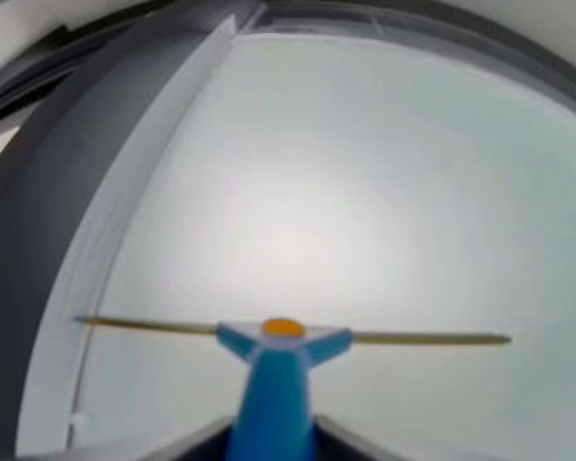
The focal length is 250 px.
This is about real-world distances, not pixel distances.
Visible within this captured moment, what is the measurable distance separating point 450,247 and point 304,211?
0.14 m

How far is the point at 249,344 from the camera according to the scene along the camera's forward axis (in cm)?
11.5

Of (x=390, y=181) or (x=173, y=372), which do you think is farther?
(x=390, y=181)

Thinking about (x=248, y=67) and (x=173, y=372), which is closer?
(x=173, y=372)

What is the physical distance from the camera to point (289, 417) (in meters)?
0.07

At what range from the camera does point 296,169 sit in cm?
27.2

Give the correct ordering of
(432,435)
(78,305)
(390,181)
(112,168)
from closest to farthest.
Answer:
(432,435)
(78,305)
(112,168)
(390,181)

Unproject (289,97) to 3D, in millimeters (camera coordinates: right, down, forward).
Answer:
(4, -195, 361)

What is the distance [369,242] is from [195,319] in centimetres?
16.3

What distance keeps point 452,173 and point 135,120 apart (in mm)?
355

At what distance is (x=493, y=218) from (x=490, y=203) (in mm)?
22

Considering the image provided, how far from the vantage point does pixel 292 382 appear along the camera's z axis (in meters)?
0.09

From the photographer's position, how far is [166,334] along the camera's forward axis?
0.570ft

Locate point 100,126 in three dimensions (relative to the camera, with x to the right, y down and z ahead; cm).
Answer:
(-16.6, -10.4, 19.5)

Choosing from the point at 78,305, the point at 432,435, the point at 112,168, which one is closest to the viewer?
the point at 432,435

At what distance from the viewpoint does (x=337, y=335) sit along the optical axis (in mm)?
126

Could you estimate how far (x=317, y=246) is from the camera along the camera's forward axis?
21.8 cm

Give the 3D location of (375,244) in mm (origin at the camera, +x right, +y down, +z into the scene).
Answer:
(78, 11, 219)

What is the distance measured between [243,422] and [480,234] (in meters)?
0.28

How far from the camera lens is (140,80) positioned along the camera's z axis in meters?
0.24

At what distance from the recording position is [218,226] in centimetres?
23.2

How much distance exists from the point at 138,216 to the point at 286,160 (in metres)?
0.17
